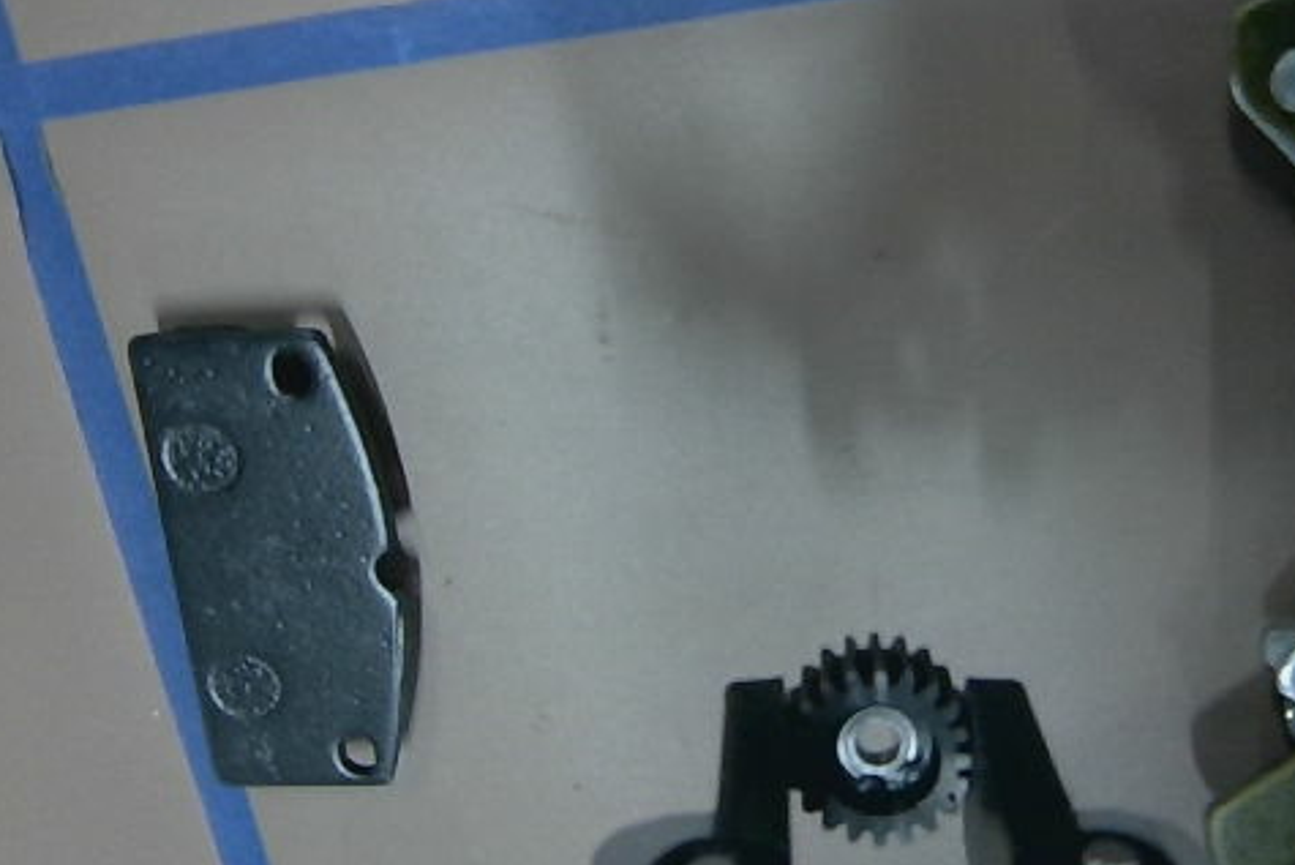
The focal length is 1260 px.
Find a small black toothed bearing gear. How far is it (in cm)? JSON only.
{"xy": [881, 721], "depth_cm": 14.7}
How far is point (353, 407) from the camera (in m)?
0.21
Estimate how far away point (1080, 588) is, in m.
0.22
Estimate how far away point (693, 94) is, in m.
0.20
